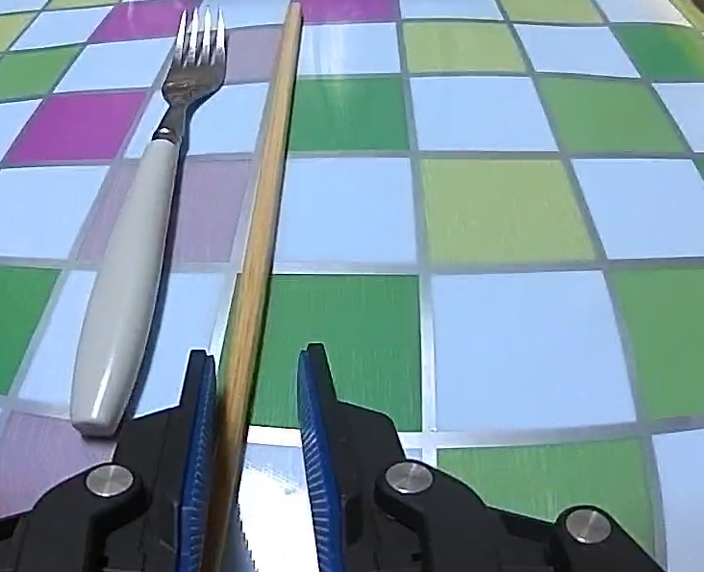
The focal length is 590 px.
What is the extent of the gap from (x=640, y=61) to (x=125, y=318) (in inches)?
8.78

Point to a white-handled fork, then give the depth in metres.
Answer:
[145, 211], 0.158 metres

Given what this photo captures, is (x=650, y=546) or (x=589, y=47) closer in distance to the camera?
(x=650, y=546)

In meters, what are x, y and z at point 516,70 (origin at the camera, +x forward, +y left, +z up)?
(0.216, -0.067, 0.082)

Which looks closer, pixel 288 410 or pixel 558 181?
pixel 288 410

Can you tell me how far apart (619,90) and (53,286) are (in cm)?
21.2

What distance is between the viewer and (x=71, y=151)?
0.637 feet

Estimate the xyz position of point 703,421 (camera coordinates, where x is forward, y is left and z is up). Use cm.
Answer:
(12.2, -8.6, -3.4)

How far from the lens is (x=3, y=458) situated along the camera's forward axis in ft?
0.39

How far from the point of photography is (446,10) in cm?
25.1

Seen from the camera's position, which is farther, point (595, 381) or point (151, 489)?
point (595, 381)

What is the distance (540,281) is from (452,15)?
6.06 inches

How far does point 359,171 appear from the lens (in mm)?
181

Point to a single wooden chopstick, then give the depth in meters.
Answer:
(265, 191), 0.172 meters

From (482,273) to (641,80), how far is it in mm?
127

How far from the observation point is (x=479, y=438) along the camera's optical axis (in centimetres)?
12.5

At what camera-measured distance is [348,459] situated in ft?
0.29

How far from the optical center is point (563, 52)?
224mm

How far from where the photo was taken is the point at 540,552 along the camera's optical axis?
2.97 inches
